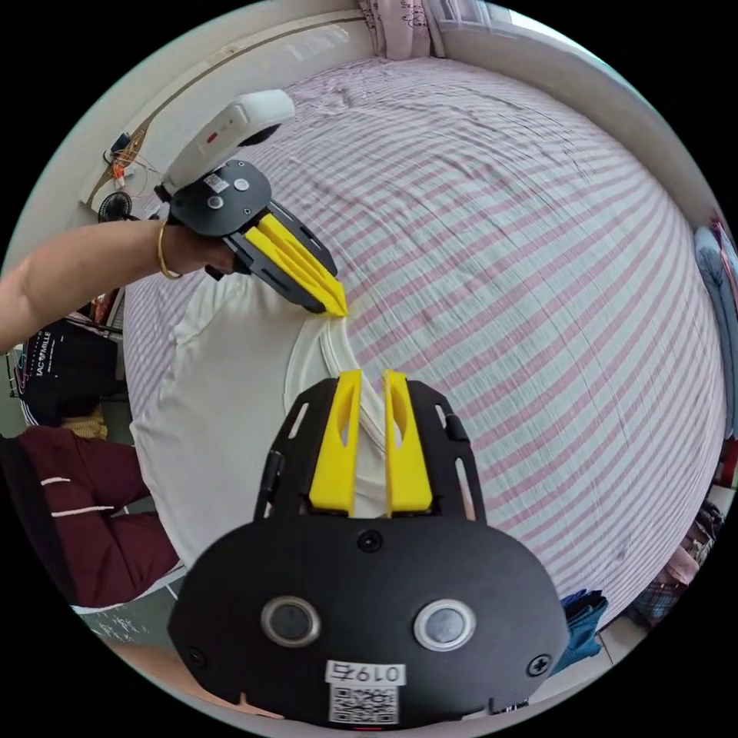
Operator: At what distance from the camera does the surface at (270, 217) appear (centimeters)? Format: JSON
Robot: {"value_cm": 15.0}
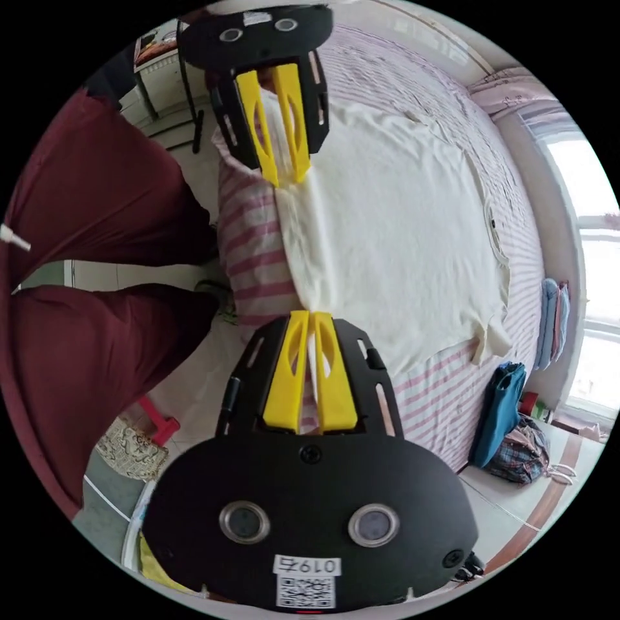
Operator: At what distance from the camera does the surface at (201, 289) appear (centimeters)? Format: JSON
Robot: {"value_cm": 69.3}
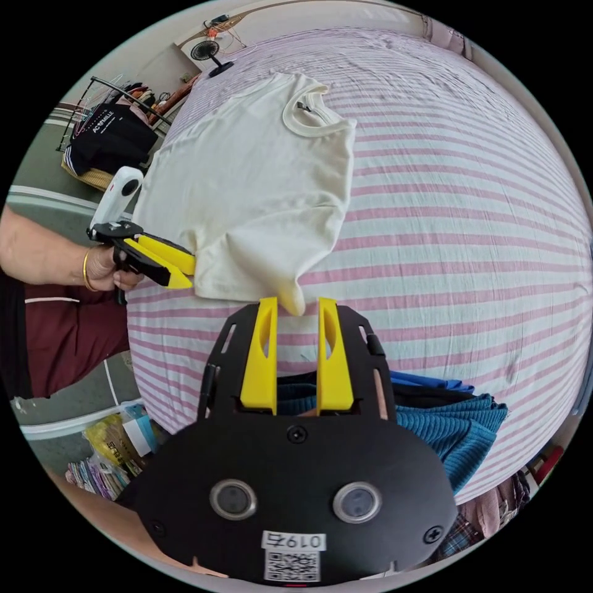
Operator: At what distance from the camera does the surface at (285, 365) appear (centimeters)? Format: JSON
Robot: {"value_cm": 21.7}
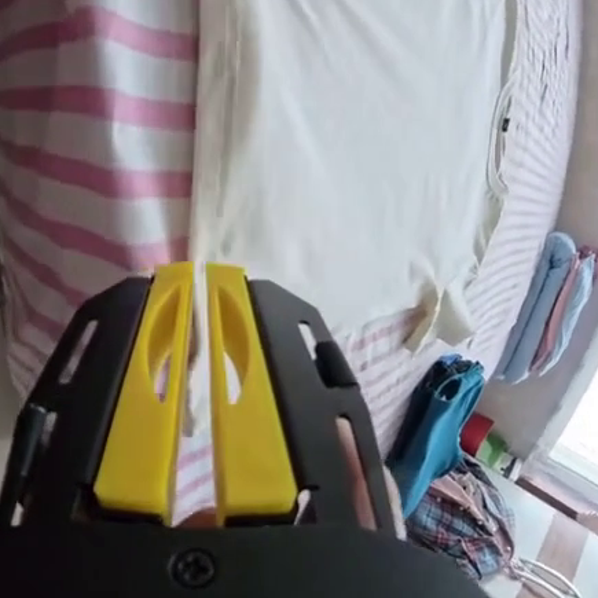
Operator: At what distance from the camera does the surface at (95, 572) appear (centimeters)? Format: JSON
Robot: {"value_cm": 4.1}
